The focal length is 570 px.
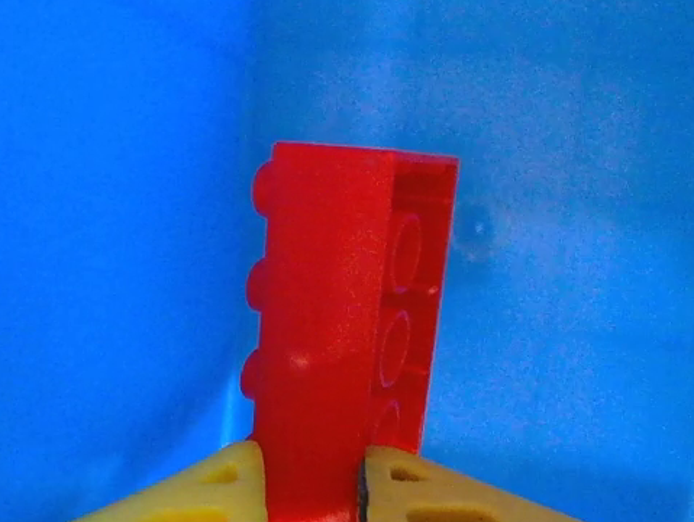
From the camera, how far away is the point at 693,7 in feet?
0.434

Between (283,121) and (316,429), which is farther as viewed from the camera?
(283,121)

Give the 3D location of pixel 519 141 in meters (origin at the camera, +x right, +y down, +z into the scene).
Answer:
(0.042, -0.029, 0.143)

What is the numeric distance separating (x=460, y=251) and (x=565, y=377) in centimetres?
4.3

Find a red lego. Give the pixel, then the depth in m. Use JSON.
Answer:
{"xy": [352, 335], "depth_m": 0.077}

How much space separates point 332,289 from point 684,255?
10.6 cm

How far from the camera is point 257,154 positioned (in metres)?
0.147

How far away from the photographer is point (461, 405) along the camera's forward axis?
155 mm

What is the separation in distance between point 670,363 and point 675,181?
1.78 inches

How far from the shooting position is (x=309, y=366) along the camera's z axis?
7.9cm

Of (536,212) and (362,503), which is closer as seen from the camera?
(362,503)

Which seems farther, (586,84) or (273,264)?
(586,84)

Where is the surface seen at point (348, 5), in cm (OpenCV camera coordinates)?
(0.0, -6.4, 14.2)

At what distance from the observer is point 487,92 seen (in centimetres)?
14.1

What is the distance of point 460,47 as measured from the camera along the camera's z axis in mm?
140

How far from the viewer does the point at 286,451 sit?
3.18 inches

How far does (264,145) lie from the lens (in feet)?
0.486
